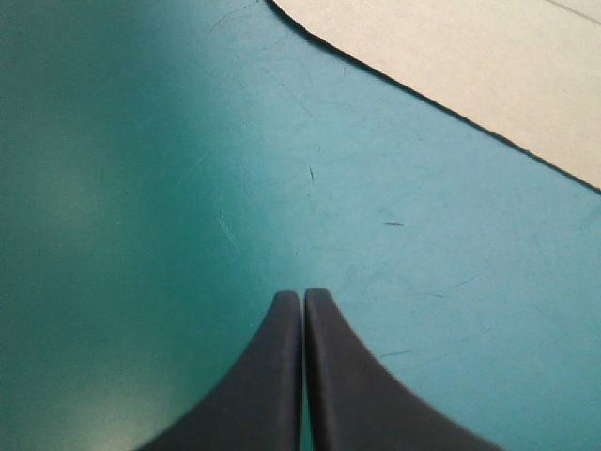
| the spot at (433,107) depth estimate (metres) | 0.25 |
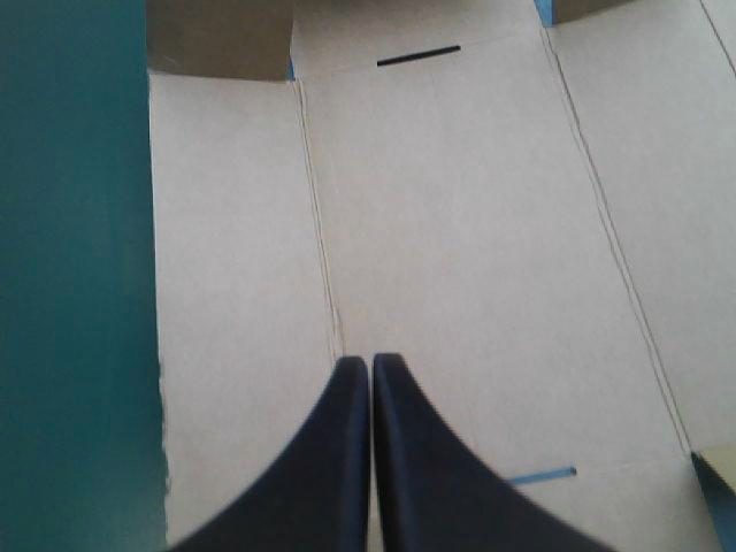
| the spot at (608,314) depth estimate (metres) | 0.33 |
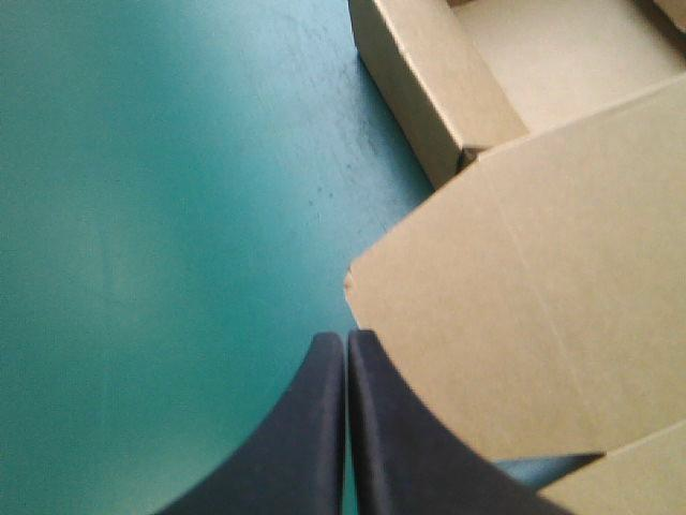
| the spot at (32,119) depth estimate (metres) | 0.43 |
